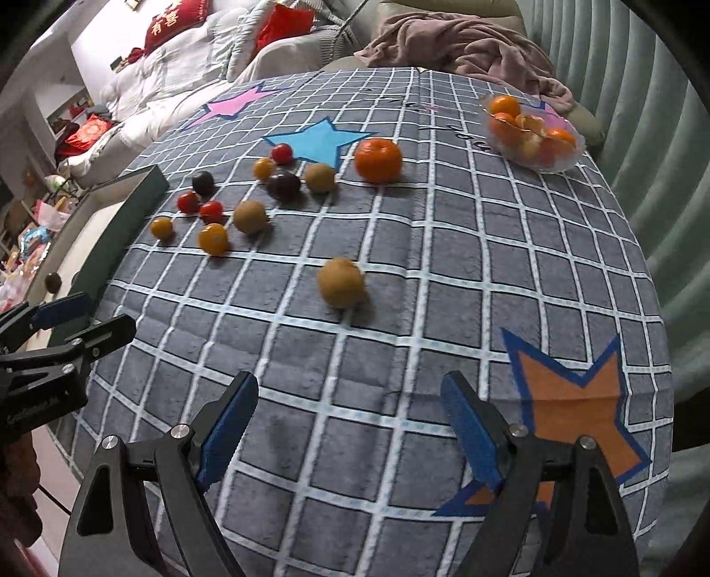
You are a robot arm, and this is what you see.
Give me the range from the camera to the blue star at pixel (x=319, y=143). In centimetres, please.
approx. 25.2cm
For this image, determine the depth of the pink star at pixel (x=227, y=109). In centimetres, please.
approx. 38.7cm
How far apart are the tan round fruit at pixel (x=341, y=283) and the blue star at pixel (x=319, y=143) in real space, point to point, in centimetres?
approx. 19.7cm
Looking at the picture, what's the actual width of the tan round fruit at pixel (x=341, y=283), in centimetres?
approx. 2.4cm
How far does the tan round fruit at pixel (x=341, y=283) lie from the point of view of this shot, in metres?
approx. 0.138m
